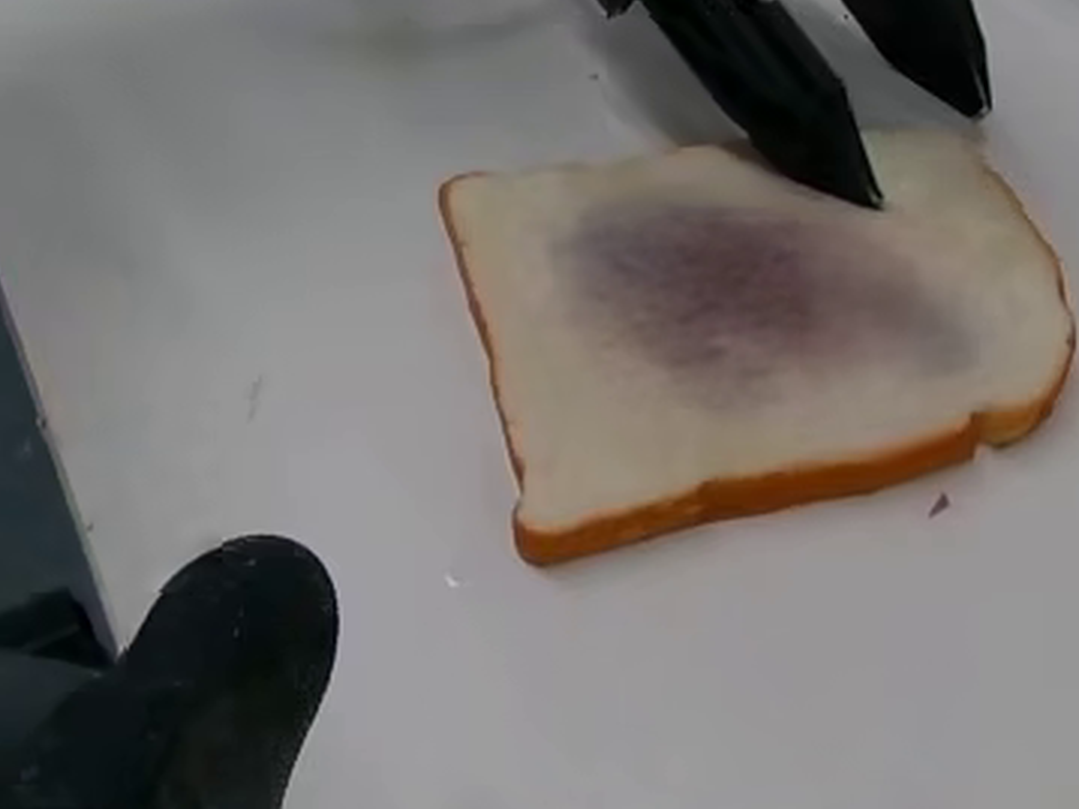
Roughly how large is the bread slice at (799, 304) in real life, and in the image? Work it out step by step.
True size ≈ 13.3 cm
Opposite edges: (491, 373), (1049, 249)
Size in the image = √((1049 - 491)² + (373 - 249)²) = 572 px
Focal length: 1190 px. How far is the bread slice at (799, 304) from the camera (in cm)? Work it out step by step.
Distance = focal length · true size / size in the image = 1190 · 13.3 / 572 = 27.7 cm
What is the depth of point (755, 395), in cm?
25.2
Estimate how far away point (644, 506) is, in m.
0.239
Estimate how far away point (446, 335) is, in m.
0.276
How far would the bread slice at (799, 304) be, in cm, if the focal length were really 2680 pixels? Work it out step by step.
Distance = focal length · true size / size in the image = 2680 · 13.3 / 572 = 62.3 cm
